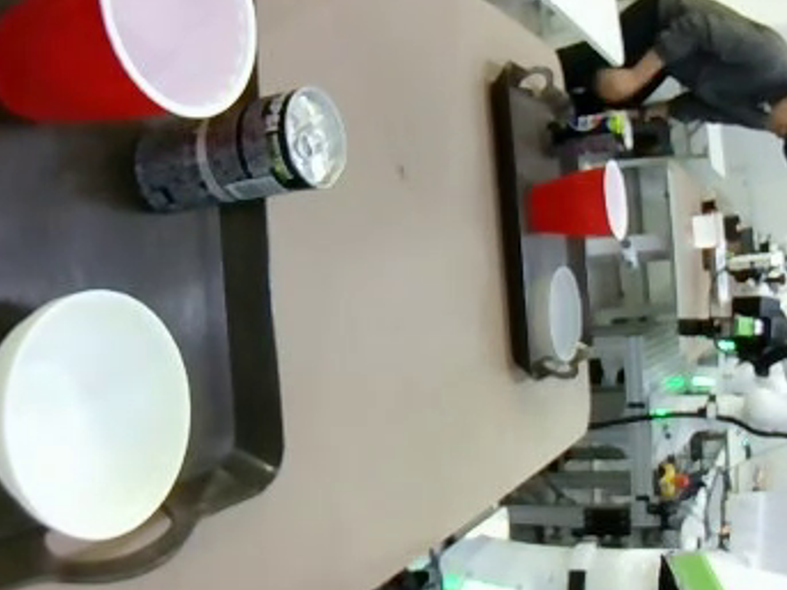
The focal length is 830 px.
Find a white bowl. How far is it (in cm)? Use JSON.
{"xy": [88, 412], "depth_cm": 37.4}
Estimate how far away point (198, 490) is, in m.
0.489
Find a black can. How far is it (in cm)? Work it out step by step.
Pixel: (242, 148)
Edges: (134, 169), (344, 133)
Span in the image = sqrt((344 - 134)**2 + (169 - 133)**2) = 213 px
Real span ~ 12.6 cm
Depth = focal length * real span / span in the image = 830 * 12.6 / 213 = 49.1 cm
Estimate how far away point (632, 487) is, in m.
2.810
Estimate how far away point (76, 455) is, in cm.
36.5
